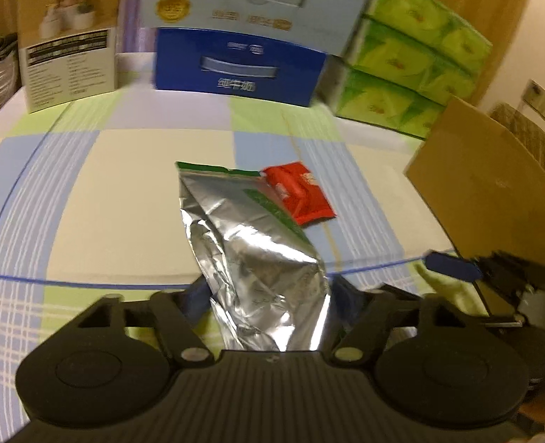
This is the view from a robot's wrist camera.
Operator: What's the depth to the silver foil bag at (253, 251)?
[A] 135 mm [B] 286 mm
Robot: [A]
Operator: Estimate how far from the lens the small red packet at (299, 191) is.
[A] 102 mm [B] 49 mm [C] 210 mm
Robot: [C]
Operator: Tell me how far into the scene pixel (334, 413) sits, measured from the camera.
[A] 42 mm [B] 340 mm [C] 169 mm [D] 84 mm
Robot: [A]
Operator: Taking depth into account, what's the distance between the silver foil bag at (253, 251) and the small red packet at (299, 191)?
[A] 27 mm [B] 49 mm [C] 15 mm [D] 91 mm
Robot: [D]
Operator: Quick one: pixel (366, 116) or pixel (214, 72), which is farther out from the camera?
[A] pixel (214, 72) [B] pixel (366, 116)
Robot: [B]
Operator: What is the distance between the camera and pixel (107, 51)?
[A] 224 mm [B] 157 mm
Robot: [A]
